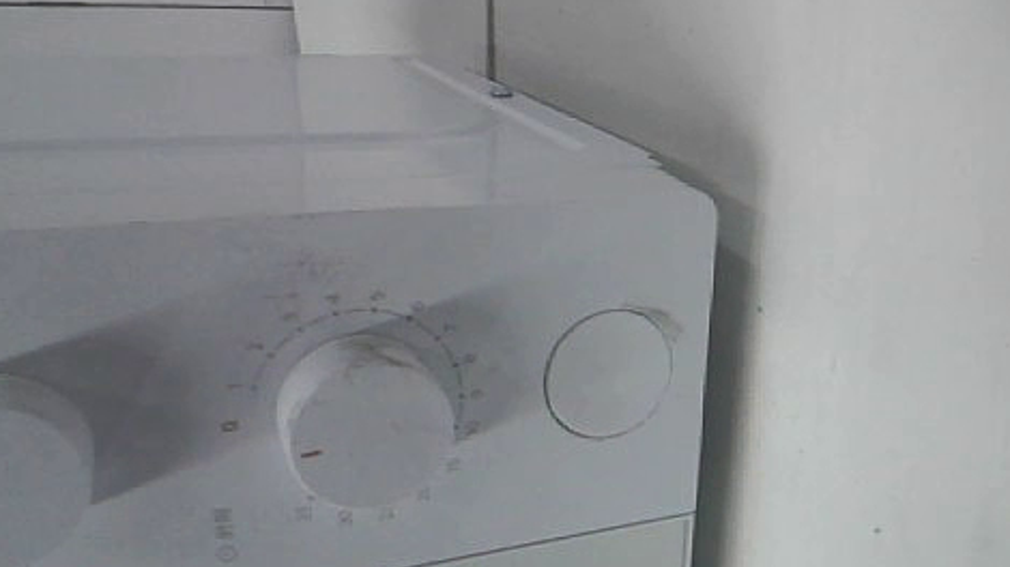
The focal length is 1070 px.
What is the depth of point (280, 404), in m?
0.241
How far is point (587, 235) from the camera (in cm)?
26.1
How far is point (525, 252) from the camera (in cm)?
25.6
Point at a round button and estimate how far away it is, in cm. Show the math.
Pixel: (611, 374)
Edges: (608, 310), (608, 437)
Size in the image = 437 - 310 = 127 px
True size ≈ 3.5 cm
Distance from the camera = focal length * true size / size in the image = 1070 * 3.5 / 127 = 29.5 cm
